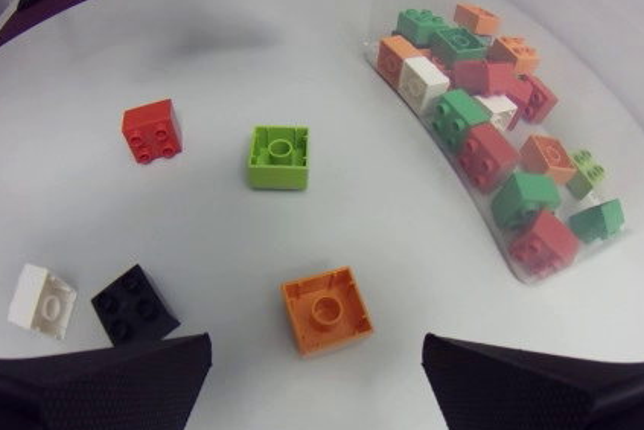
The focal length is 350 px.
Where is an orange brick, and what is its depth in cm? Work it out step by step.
Location: (323, 299)
Edge pixels: (291, 321), (361, 300)
Apparent size = √((361 - 291)² + (321 - 300)²) = 73 px
Actual size ≈ 3.2 cm
Distance from the camera = focal length × actual size / apparent size = 350 × 3.2 / 73 = 15.3 cm
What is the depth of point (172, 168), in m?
0.20
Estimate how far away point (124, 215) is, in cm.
18.0
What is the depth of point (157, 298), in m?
0.14
